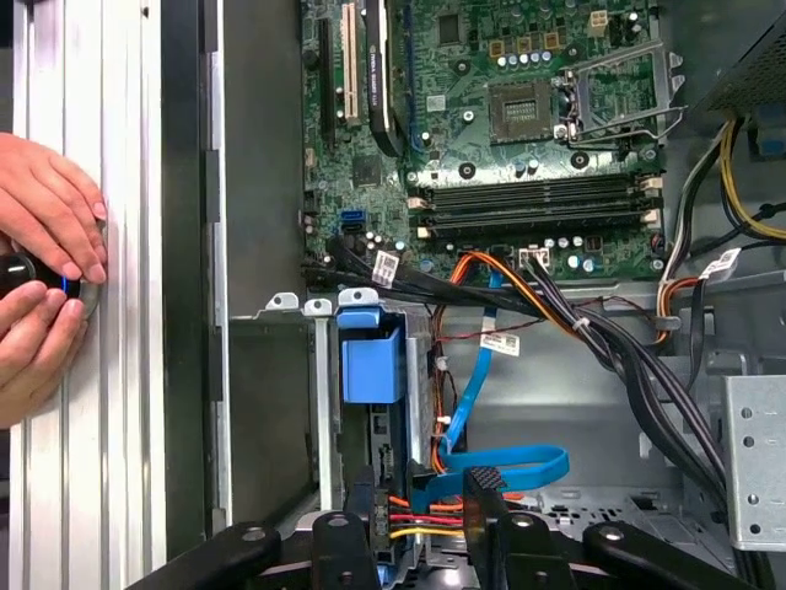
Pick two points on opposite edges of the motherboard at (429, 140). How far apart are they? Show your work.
Actual size ~ 24.7 cm
Endpoints: (305, 140), (661, 140)
Apparent size = 661 - 305 = 356 px
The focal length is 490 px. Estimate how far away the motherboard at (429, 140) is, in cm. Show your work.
Depth = focal length * actual size / apparent size = 490 * 24.7 / 356 = 34.0 cm
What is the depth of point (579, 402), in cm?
33.5
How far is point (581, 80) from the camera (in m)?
0.32
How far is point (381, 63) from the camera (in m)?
0.28
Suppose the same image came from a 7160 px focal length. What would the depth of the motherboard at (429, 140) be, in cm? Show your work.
Depth = focal length * actual size / apparent size = 7160 * 24.7 / 356 = 496.8 cm
